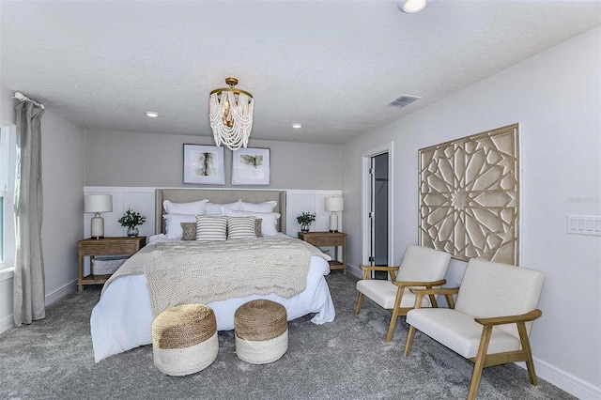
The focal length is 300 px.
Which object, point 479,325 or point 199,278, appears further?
point 199,278

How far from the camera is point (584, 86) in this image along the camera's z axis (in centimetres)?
200

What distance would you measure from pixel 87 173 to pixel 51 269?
66.2 inches

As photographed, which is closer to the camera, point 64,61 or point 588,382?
point 588,382

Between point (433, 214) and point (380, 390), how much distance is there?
6.50 feet

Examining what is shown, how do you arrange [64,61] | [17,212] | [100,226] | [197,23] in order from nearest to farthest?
[197,23] → [64,61] → [17,212] → [100,226]

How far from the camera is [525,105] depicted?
2.37 m

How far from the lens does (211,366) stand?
2328 millimetres

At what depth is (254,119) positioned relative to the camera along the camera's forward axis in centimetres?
412

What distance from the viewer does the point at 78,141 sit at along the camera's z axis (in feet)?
15.0

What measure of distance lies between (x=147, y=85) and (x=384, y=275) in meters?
4.32

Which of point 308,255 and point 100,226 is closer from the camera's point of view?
point 308,255

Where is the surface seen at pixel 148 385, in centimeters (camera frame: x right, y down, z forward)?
(-106, 130, 210)

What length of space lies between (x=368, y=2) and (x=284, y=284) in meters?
2.37

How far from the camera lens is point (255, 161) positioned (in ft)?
17.9

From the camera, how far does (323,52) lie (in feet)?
7.31

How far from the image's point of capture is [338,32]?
197cm

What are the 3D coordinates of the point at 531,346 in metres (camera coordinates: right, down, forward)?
(1.79, 1.14, 2.31)

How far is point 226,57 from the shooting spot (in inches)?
91.4

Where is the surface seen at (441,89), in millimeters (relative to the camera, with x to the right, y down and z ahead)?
(1403, -1095, 2969)

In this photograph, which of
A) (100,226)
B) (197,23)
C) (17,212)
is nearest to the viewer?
(197,23)

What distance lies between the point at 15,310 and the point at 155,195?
7.70 ft

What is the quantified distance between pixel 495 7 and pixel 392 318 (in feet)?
7.95
